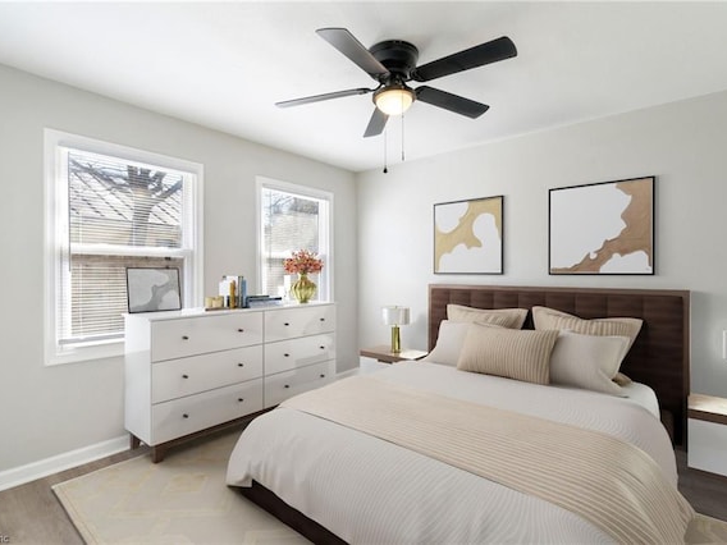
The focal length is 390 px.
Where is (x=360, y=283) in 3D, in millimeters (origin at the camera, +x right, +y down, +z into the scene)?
(-33, 137, 4941)

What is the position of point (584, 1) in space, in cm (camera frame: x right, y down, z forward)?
(104, -128, 180)

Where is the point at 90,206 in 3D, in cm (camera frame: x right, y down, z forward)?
(-197, -48, 288)

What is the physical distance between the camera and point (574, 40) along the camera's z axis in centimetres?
210

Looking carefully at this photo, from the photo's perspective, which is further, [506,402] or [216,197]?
[216,197]

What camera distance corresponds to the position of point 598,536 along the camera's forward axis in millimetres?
1212

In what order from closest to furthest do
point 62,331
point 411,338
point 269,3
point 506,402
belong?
point 269,3 → point 506,402 → point 62,331 → point 411,338

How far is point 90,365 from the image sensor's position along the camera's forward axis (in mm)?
2829

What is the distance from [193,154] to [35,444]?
7.83ft

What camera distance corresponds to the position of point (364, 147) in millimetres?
3984

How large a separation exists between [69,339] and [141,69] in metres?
1.89

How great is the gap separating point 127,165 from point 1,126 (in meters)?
0.73

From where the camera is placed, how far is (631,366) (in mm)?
2916

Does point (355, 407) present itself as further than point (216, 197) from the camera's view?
No

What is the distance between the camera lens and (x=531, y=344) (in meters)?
2.67

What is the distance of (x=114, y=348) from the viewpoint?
116 inches

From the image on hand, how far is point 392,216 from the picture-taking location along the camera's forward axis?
4.59m

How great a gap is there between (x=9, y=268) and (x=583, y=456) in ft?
11.0

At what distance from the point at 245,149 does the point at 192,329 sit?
186 centimetres

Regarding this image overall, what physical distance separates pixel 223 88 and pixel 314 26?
1.01 metres

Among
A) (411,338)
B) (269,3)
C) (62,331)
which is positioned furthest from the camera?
(411,338)

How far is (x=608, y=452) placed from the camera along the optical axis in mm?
1610

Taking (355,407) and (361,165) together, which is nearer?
(355,407)
